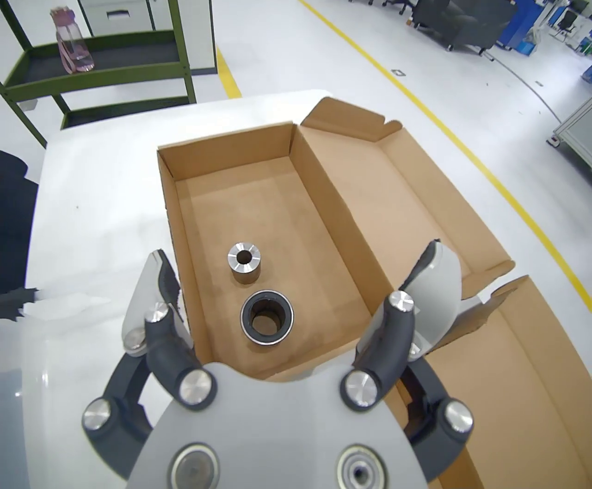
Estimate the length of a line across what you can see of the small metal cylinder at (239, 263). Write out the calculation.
Real size ≈ 3.5 cm
Endpoints: (228, 263), (260, 263)
Size in pixels = 260 - 228 = 32 px
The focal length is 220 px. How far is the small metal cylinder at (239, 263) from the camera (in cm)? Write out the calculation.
Distance = focal length × real size / size in pixels = 220 × 3.5 / 32 = 24.1 cm
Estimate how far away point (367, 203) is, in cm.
30.5
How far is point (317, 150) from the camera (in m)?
0.325
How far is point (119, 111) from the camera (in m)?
1.119
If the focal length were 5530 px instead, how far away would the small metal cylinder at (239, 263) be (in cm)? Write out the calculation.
Distance = focal length × real size / size in pixels = 5530 × 3.5 / 32 = 604.8 cm
